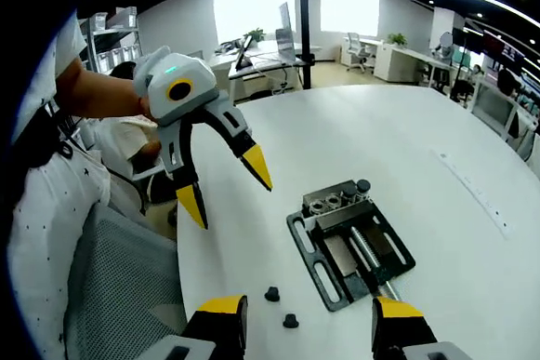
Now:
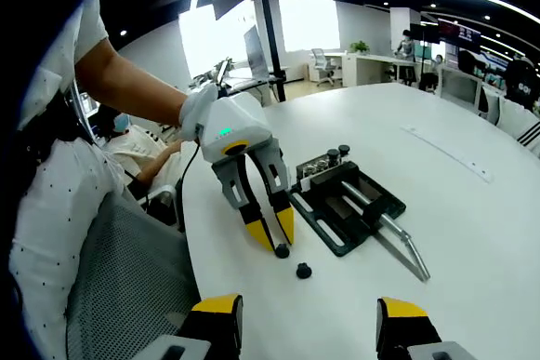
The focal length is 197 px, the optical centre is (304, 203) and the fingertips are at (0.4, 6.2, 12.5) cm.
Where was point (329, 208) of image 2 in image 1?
[331, 257]
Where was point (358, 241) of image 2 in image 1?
[353, 299]
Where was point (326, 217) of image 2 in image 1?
[326, 262]
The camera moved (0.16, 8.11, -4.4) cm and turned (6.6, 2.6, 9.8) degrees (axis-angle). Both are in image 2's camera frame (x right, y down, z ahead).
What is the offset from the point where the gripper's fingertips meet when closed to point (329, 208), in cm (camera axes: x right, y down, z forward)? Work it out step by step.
Match in image 1: (331, 257)
Lens distortion: small
Without the rotation = (331, 257) rotated by (-6.6, -2.6, -9.8) degrees = (334, 277)
Shift in y = 277 - 208 = 69 px
Pixels from centre = 277 - 203 = 74 px
Depth = (focal length × move down - pixels from centre × move ahead) / shift = (197 × 8.11 - 74 × (-4.4)) / 69 = (1597.67 - (-325.6)) / 69 = 1923.27 / 69 = 27.9 cm
Right of the camera = (x - centre x) × depth / focal length = (329 - 304) × 27.9 / 197 = 3.5 cm
Down from the camera = (y - centre y) × depth / focal length = (208 - 203) × 27.9 / 197 = 0.7 cm
From the fingertips = (right, down, depth) - fingertips = (3.5, 0.7, 27.9) - (0.4, 6.2, 12.5) = (3.1, -5.5, 15.4) cm
Between the fingers? no
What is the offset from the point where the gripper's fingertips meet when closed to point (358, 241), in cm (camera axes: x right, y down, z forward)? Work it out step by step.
Match in image 1: (353, 299)
Lens distortion: too large to triangulate
Depth ≈ 24.0 cm
Right of the camera ≈ 6.9 cm
Down from the camera ≈ 4.8 cm
From the fingertips = (right, down, depth) - fingertips = (6.9, 4.8, 24.0) - (0.4, 6.2, 12.5) = (6.5, -1.4, 11.5) cm
Between the fingers? no
